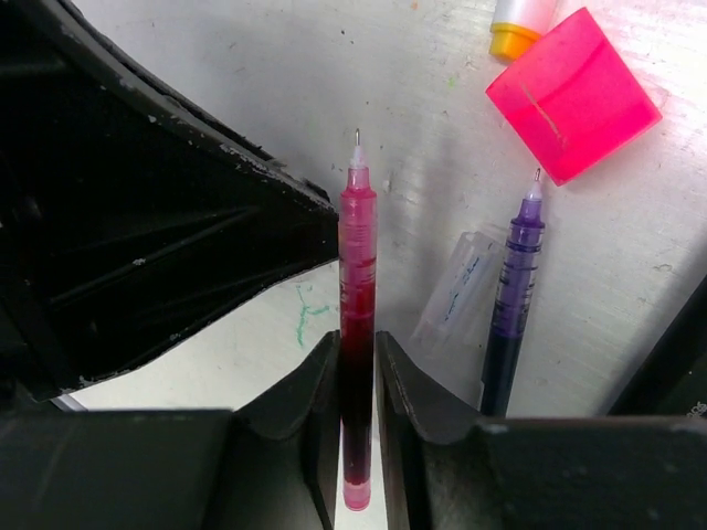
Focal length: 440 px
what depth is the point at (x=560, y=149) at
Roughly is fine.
approximately 101 mm
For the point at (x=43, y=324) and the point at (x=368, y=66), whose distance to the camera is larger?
the point at (x=368, y=66)
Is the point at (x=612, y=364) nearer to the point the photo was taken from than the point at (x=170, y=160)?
no
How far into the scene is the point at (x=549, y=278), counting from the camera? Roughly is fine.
approximately 123 mm
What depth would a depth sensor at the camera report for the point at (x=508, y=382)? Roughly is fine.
approximately 132 mm
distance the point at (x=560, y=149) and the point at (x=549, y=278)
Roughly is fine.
approximately 39 mm
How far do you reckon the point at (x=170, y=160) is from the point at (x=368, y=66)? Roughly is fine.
approximately 68 mm
